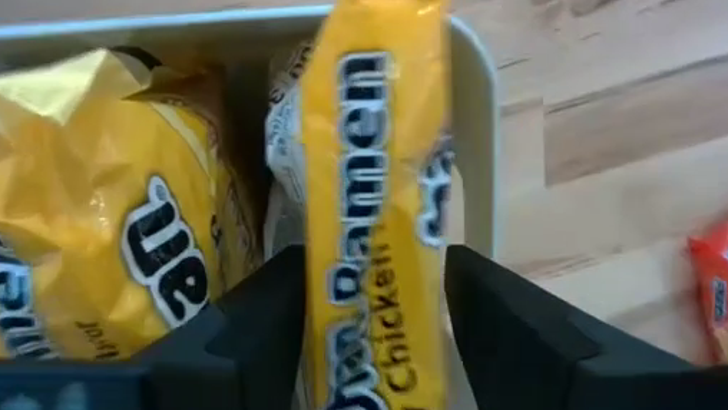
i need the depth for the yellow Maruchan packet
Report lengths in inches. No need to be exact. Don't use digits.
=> three inches
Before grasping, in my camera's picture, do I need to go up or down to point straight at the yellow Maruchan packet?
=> up
